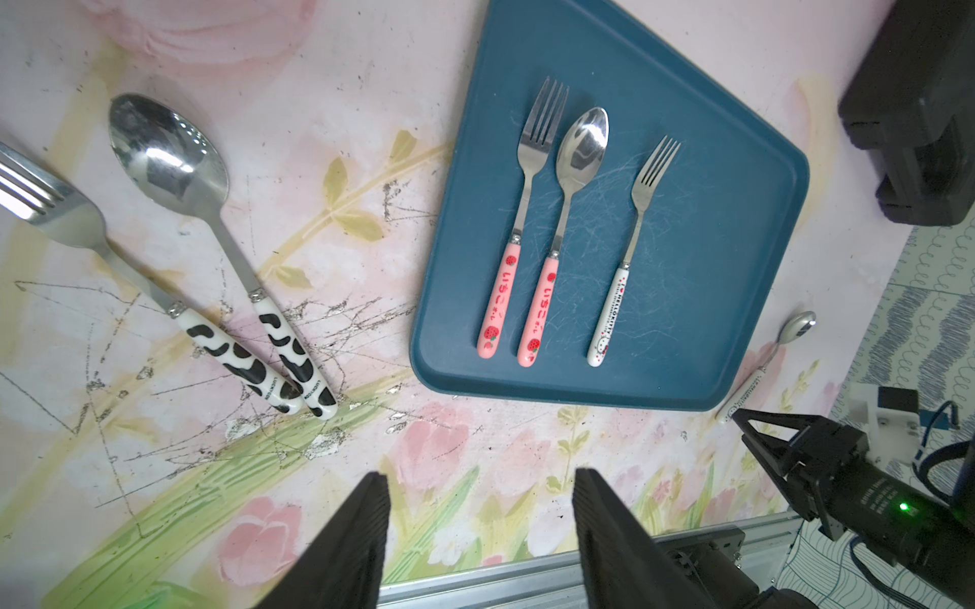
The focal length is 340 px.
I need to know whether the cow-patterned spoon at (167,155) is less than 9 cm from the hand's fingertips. No.
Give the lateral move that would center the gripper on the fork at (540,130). 3.9 cm right.
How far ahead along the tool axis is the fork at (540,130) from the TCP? ~19.2 cm.
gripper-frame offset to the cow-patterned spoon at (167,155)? 14.2 cm left, 7.2 cm up, 10.3 cm forward.
